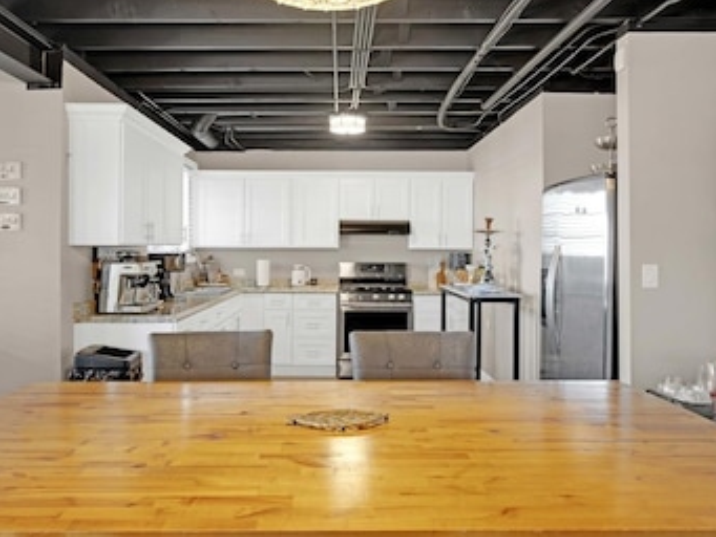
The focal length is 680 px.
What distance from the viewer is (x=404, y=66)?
186 inches

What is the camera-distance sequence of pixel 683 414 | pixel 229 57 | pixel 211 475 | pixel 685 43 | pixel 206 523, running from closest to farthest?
pixel 206 523 → pixel 211 475 → pixel 683 414 → pixel 685 43 → pixel 229 57

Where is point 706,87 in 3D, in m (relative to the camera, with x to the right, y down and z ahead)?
(1.82, -0.95, 3.63)

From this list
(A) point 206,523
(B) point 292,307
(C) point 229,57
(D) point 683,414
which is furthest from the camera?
(B) point 292,307

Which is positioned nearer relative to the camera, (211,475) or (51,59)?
(211,475)

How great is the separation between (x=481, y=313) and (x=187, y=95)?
3.31 metres

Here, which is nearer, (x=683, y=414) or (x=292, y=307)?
(x=683, y=414)

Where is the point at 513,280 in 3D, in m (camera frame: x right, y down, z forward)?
(1.34, 0.10, 5.95)

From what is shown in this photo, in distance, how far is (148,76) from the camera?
4981 millimetres

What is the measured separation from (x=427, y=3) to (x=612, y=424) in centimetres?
266

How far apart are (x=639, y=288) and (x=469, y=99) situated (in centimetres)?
264

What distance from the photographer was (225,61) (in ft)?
15.0

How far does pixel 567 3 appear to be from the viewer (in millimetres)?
3721

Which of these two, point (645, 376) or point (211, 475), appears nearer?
point (211, 475)

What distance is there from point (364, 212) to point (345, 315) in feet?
3.85

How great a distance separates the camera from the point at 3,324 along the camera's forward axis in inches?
151

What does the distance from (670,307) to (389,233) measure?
4031 millimetres

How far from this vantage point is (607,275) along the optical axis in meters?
3.70

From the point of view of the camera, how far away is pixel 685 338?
3.66 metres

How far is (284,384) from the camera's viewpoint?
2.34 m

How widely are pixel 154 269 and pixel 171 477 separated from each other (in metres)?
3.45

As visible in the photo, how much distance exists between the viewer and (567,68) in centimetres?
481

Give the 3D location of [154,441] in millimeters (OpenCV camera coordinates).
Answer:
(-498, 422, 1652)
